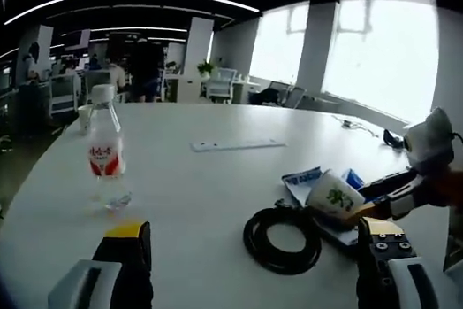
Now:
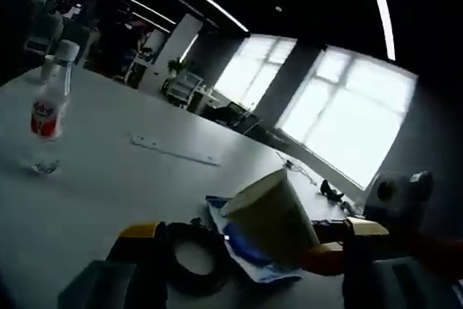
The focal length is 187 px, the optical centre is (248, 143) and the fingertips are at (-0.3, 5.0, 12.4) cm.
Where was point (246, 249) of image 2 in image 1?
[329, 217]
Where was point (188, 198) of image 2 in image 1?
[266, 183]
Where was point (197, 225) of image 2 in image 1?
[281, 206]
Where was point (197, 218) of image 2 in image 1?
[280, 199]
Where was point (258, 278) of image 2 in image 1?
[349, 241]
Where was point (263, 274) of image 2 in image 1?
[352, 236]
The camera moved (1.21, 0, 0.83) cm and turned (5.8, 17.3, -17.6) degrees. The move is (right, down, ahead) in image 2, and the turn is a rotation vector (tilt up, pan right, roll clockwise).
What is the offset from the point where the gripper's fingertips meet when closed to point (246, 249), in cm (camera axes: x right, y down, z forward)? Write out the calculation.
Match in image 1: (329, 217)
Lens distortion: too large to triangulate
Depth: about 27.6 cm
Right of the camera: about -0.2 cm
Down from the camera: about 17.6 cm
From the fingertips = (right, down, depth) - fingertips = (-0.2, 17.6, 27.6) - (-0.3, 5.0, 12.4) = (0.1, 12.6, 15.2) cm
Between the fingers? no
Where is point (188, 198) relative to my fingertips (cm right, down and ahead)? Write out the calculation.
Match in image 1: (266, 183)
Lens distortion: small
With the camera's turn undone = (266, 183) rotated by (-5.8, -17.3, 17.6) degrees = (193, 199)
Parallax in x = 193 - 188 = 5 px, too small to triangulate
Depth: about 33.7 cm
Right of the camera: about -11.5 cm
Down from the camera: about 10.7 cm
From the fingertips = (right, down, depth) - fingertips = (-11.5, 10.7, 33.7) - (-0.3, 5.0, 12.4) = (-11.2, 5.7, 21.3) cm
Between the fingers? no
